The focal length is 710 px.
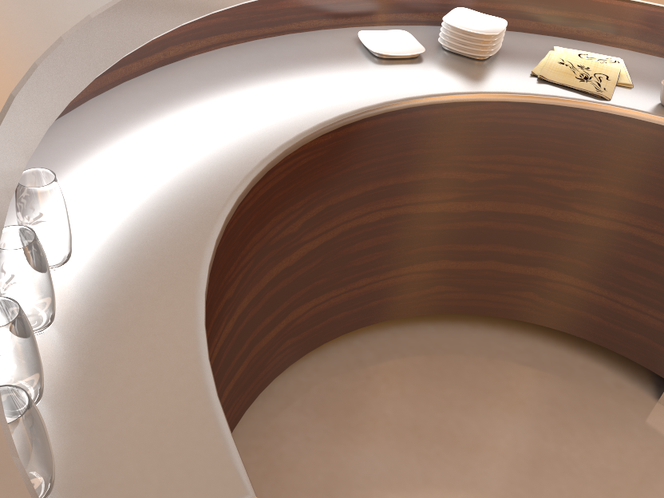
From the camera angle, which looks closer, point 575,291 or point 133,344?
point 133,344

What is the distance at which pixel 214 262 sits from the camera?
1.21 metres

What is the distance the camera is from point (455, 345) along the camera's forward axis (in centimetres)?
215

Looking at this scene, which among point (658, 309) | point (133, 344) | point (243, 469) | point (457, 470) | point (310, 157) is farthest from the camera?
point (658, 309)

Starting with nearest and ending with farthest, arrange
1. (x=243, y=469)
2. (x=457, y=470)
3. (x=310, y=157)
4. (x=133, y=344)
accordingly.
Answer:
(x=243, y=469) < (x=133, y=344) < (x=310, y=157) < (x=457, y=470)

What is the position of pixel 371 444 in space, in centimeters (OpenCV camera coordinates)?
(10, 51, 183)

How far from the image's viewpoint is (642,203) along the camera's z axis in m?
1.81

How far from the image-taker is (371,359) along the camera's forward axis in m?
2.07

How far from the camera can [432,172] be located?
1775 millimetres

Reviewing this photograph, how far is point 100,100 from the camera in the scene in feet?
4.65

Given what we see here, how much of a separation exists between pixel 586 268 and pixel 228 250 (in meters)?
1.13

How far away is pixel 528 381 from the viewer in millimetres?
2074

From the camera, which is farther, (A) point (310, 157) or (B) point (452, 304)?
(B) point (452, 304)

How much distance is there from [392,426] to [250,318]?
0.57 metres

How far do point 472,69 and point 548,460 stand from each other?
1.03m

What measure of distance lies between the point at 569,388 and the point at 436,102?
98 cm

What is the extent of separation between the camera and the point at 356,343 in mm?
2115

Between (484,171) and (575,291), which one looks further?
(575,291)

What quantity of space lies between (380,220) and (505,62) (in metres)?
0.52

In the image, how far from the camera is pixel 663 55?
1964 millimetres

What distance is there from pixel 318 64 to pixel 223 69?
0.23 m

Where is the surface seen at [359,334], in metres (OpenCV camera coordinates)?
(0.08, 0.26, 2.14)

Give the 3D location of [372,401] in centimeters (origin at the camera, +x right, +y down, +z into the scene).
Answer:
(11, 42, 195)
